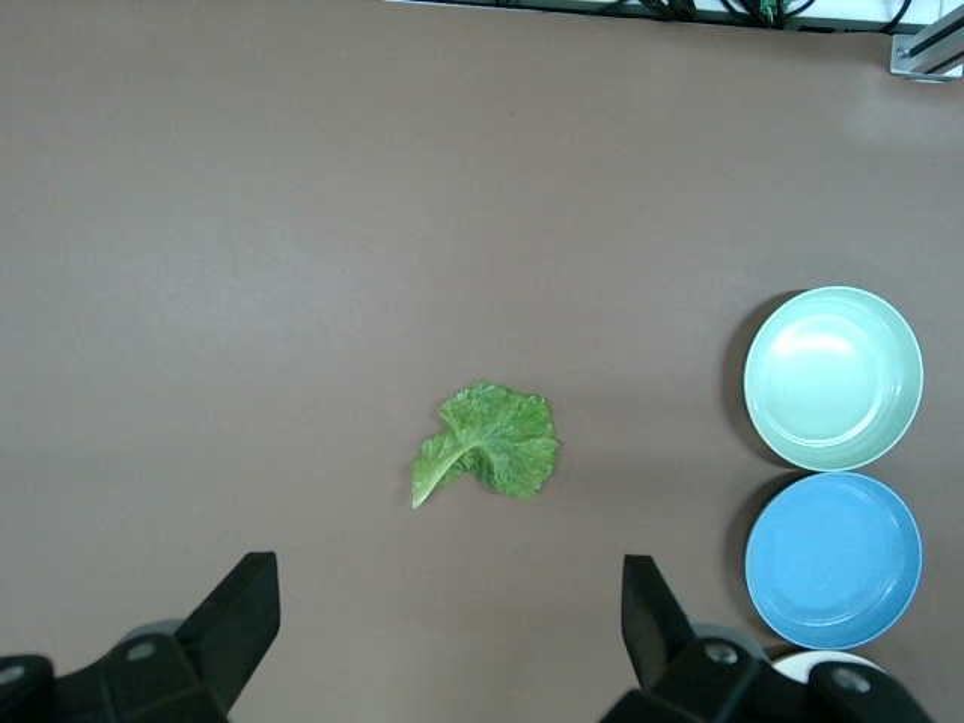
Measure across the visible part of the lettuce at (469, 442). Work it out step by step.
True size ≈ 14.1 cm
Edges: (421, 446), (554, 435)
Size in the image = √((554 - 421)² + (446 - 435)²) = 133 px
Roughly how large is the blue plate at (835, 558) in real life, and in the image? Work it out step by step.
True size ≈ 19.4 cm
Edges: (833, 473), (833, 648)
Size in the image = 648 - 473 = 175 px
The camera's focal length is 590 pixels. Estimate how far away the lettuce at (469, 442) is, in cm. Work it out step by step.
Distance from the camera = focal length · true size / size in the image = 590 · 14.1 / 133 = 62.5 cm
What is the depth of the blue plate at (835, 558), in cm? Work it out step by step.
Distance from the camera = focal length · true size / size in the image = 590 · 19.4 / 175 = 65.4 cm
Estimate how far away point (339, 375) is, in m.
0.614
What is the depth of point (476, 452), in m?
0.621
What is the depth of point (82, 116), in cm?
58.8
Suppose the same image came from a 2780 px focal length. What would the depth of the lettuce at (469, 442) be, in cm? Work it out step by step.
Distance from the camera = focal length · true size / size in the image = 2780 · 14.1 / 133 = 294.7 cm
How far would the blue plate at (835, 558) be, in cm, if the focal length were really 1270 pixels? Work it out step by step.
Distance from the camera = focal length · true size / size in the image = 1270 · 19.4 / 175 = 140.8 cm
